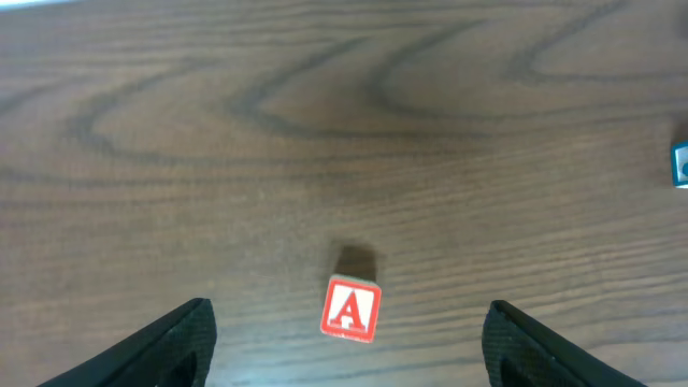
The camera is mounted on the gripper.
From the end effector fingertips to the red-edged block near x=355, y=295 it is 10.6 centimetres.
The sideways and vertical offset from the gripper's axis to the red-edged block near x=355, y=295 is 0.5 centimetres right and 6.7 centimetres down.
